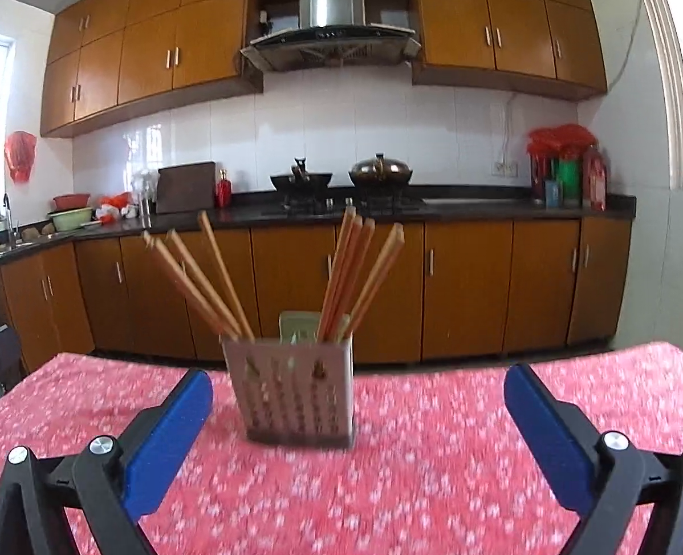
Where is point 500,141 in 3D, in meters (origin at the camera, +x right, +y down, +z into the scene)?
(0.925, -0.795, 1.795)

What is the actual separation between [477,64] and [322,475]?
1.753m

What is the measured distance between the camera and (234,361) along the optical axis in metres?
0.330

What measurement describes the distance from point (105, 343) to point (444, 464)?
6.729 feet

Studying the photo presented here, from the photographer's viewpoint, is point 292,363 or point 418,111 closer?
point 292,363

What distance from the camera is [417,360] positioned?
1.597 m

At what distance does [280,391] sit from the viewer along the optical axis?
33.7 cm

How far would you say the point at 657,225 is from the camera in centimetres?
113.4

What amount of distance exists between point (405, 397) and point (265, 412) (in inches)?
7.48

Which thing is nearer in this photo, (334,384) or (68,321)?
(334,384)

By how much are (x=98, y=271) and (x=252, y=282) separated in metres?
0.928

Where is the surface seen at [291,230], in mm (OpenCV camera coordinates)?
(-208, -194, 1448)

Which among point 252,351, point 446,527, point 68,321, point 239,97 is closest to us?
point 446,527

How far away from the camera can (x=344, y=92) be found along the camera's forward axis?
178.8cm

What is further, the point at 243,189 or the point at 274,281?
the point at 243,189

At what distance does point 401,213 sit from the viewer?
141.2cm

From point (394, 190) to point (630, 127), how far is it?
1.337m

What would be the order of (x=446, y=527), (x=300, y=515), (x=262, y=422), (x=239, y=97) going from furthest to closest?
(x=239, y=97), (x=262, y=422), (x=300, y=515), (x=446, y=527)

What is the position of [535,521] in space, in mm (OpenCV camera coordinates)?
(167, 217, 219)

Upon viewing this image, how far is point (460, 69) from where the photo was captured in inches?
55.68

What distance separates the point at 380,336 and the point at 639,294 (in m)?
1.351

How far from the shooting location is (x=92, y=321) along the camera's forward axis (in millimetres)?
1668

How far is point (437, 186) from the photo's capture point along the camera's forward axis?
188.9cm
